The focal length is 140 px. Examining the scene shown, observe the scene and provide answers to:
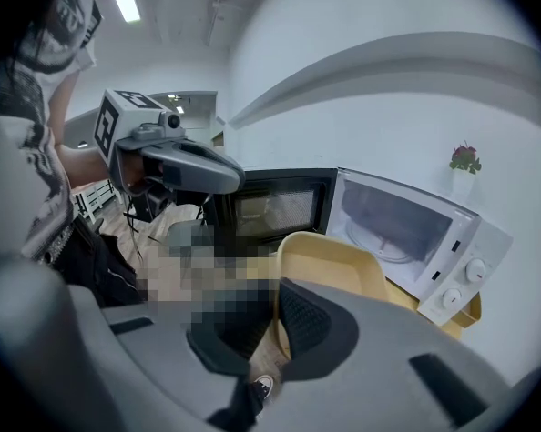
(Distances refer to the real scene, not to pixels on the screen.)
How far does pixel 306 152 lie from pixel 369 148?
1.548 feet

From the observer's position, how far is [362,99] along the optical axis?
0.457m

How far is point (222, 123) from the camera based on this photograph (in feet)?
8.250

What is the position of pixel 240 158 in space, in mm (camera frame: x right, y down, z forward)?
(-557, -1066, 2417)

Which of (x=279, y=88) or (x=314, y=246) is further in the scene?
(x=279, y=88)

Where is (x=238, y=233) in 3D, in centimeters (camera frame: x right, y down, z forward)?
(-8.2, 4.4, 34.2)

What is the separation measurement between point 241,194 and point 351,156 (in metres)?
0.639

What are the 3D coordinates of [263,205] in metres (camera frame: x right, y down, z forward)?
(-0.017, -0.027, 0.334)

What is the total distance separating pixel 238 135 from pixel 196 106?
2.712 metres

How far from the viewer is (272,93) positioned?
3.131 ft

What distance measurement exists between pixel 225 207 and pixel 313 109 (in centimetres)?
90.6

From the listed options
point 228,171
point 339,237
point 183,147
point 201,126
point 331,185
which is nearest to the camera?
point 228,171

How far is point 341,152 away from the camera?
0.669 m

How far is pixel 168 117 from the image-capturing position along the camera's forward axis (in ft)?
0.395

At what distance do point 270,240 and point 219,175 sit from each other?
11.51 inches

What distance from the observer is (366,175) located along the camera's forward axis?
29.0 cm

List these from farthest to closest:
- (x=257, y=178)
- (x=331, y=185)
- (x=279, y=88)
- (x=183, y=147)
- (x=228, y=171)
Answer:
(x=279, y=88)
(x=331, y=185)
(x=257, y=178)
(x=183, y=147)
(x=228, y=171)

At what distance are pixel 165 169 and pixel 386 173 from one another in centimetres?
73.0

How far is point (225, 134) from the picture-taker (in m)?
2.556

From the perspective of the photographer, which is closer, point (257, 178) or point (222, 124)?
point (257, 178)

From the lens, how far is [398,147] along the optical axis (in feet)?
1.312

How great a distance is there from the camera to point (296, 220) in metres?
0.397

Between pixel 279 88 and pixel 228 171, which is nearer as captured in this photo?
pixel 228 171
